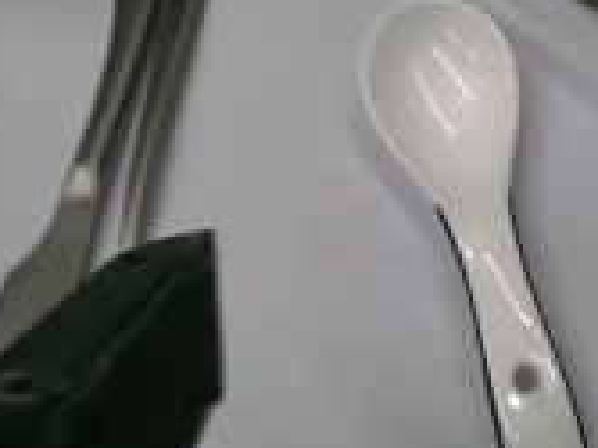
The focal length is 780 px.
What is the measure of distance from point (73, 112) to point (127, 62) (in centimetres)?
2.3

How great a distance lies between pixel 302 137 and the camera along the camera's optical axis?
0.753ft

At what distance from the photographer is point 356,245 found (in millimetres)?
201

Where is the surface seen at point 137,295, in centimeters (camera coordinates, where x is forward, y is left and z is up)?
(8.3, 1.6, -0.7)

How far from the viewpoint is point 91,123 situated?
9.82 inches

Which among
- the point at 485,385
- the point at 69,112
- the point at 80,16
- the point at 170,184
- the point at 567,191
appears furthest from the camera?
the point at 80,16

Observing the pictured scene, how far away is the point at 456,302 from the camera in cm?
18.3

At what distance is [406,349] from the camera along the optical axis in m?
0.179

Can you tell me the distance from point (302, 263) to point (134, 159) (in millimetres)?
65

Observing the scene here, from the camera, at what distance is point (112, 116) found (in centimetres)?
25.0

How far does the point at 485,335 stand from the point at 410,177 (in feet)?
0.183

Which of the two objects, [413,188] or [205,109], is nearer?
[413,188]

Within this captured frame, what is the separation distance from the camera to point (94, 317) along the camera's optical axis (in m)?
0.080

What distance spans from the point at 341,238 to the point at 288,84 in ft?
0.210

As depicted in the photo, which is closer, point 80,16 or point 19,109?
point 19,109

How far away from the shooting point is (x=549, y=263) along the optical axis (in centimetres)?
18.2

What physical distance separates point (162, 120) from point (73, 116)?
3.4 cm

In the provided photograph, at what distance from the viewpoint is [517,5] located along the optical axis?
0.791 ft

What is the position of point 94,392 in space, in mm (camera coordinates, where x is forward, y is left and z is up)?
(70, 17, -14)

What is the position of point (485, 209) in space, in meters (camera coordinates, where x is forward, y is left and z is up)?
(0.190, -0.047, 0.004)

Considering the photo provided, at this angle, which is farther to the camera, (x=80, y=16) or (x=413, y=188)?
(x=80, y=16)

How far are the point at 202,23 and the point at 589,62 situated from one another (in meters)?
0.131

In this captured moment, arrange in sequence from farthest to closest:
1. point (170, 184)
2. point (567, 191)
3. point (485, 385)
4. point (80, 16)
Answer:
1. point (80, 16)
2. point (170, 184)
3. point (567, 191)
4. point (485, 385)
